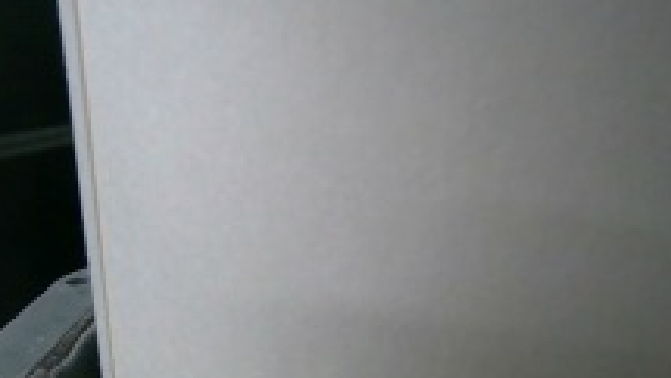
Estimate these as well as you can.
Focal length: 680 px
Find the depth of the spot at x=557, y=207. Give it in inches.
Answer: 2.0
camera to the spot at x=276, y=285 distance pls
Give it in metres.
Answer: 0.055
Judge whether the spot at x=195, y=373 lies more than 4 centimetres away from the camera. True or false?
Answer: true
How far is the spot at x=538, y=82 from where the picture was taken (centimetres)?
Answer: 5.0
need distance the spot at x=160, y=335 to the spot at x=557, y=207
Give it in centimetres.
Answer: 3.6
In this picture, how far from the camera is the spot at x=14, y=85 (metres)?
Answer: 1.323
